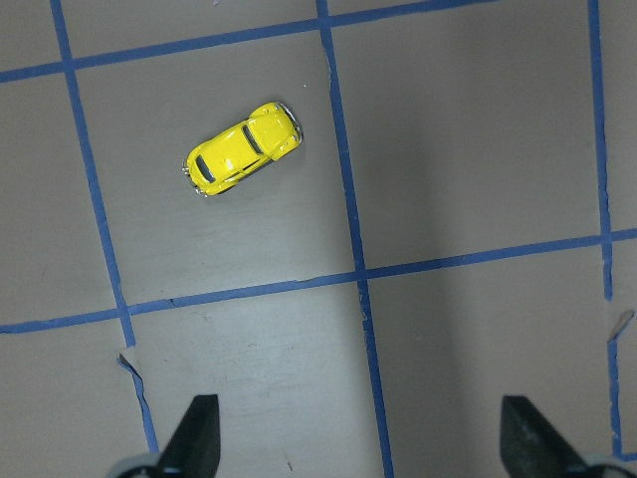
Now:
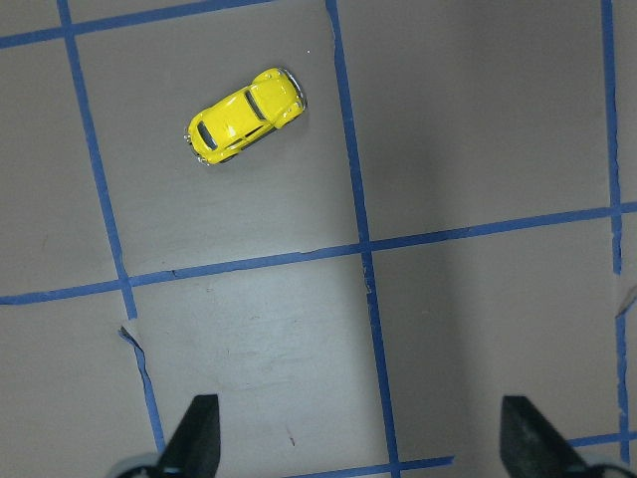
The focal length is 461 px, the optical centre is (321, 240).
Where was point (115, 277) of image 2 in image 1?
[114, 306]
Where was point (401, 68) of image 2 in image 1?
[395, 101]
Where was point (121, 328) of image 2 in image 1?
[120, 355]
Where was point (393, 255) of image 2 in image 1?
[389, 283]
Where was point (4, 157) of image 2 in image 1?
[4, 189]
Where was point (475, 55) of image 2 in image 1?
[467, 88]
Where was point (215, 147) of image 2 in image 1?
[213, 180]
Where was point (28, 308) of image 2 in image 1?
[27, 336]
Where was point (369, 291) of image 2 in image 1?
[365, 318]
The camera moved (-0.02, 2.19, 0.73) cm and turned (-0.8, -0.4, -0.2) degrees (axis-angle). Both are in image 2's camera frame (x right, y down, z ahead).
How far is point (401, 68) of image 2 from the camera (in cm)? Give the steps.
Same point in image 1: (395, 101)
Lens distortion: small
With the camera's turn undone = (395, 101) rotated by (0.8, 0.4, 0.2) degrees = (399, 94)
Shift in y = 94 - 68 = 26 px
Pixels from centre = 94 - 240 = -146 px
Depth = (focal length · move down - pixels from centre · move ahead) / shift = (461 · 2.19 - (-146) · 0.73) / 26 = (1009.59 - (-106.58)) / 26 = 1116.17 / 26 = 42.9 cm
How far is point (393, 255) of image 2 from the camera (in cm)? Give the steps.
Same point in image 1: (389, 283)
Lens distortion: small
With the camera's turn undone = (389, 283) rotated by (0.8, 0.4, 0.2) degrees = (392, 277)
Shift in y = 277 - 255 = 22 px
Pixels from centre = 277 - 240 = 37 px
Depth = (focal length · move down - pixels from centre · move ahead) / shift = (461 · 2.19 - 37 · 0.73) / 22 = (1009.59 - 27.01) / 22 = 982.58 / 22 = 44.7 cm
